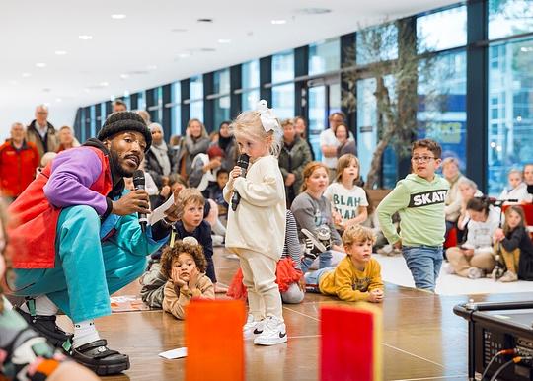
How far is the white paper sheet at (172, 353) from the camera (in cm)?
403.1
